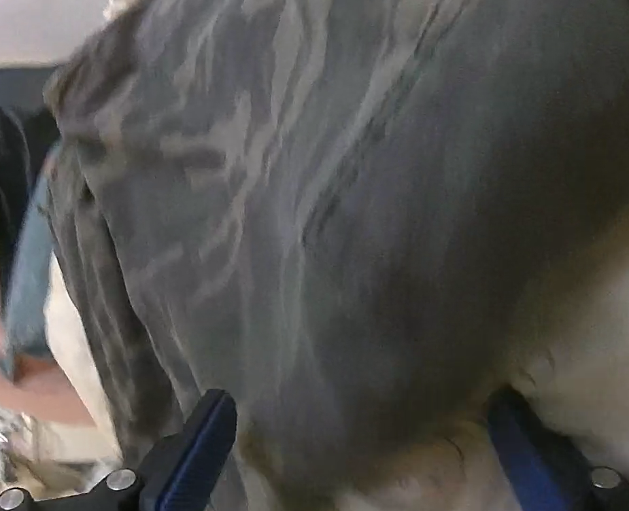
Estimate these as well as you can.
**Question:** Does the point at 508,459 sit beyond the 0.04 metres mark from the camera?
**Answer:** yes

